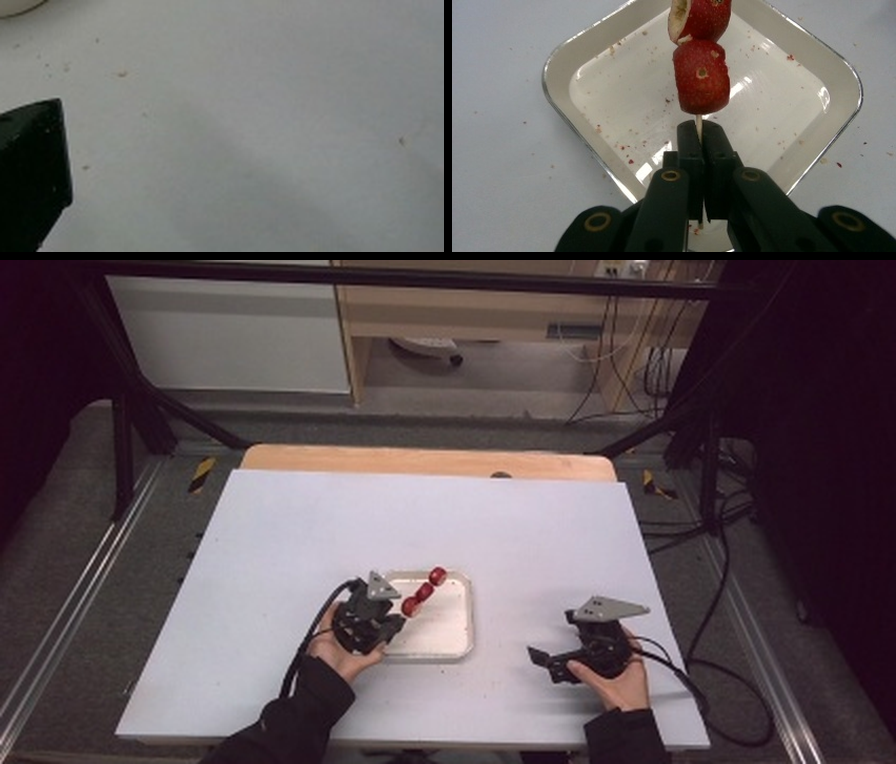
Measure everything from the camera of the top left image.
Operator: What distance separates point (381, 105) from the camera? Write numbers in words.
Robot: one hundred twenty-eight millimetres
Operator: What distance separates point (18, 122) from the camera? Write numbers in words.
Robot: eighty-one millimetres
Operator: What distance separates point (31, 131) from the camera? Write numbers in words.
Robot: eighty millimetres
